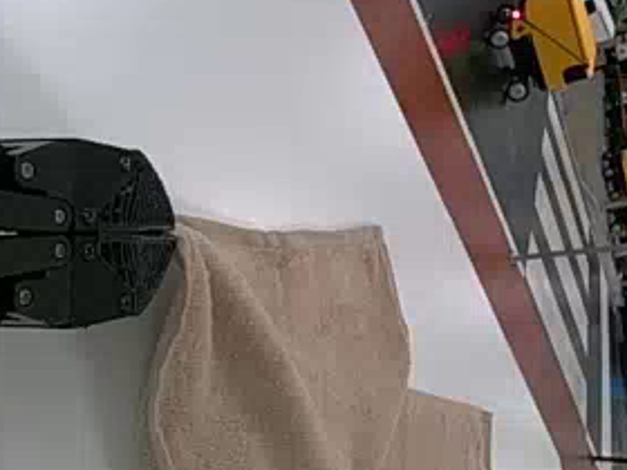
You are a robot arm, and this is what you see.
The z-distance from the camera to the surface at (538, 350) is 154.3 in.
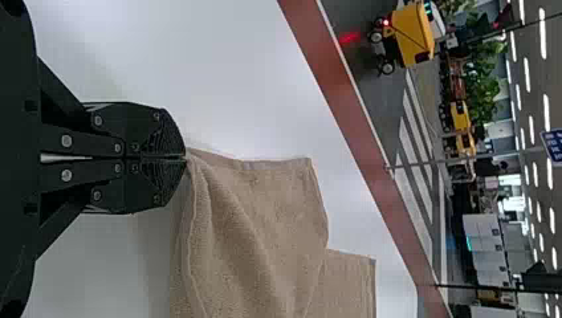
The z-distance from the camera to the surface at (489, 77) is 370.5 in.
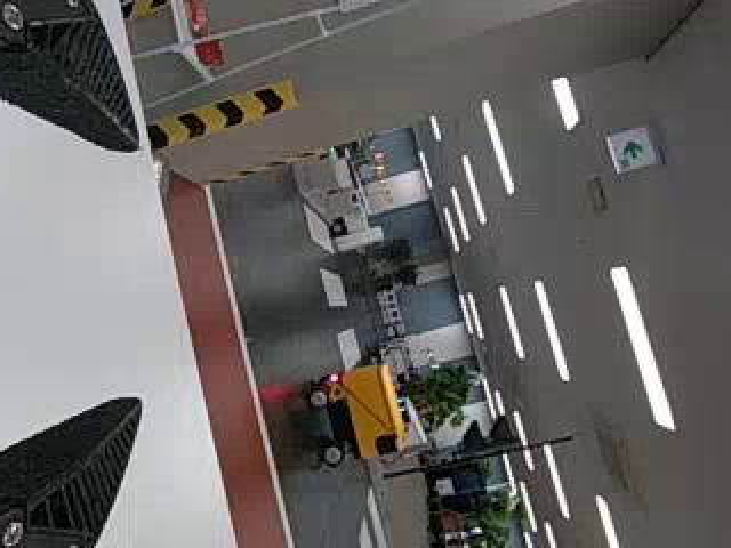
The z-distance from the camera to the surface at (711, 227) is 107.1 in.
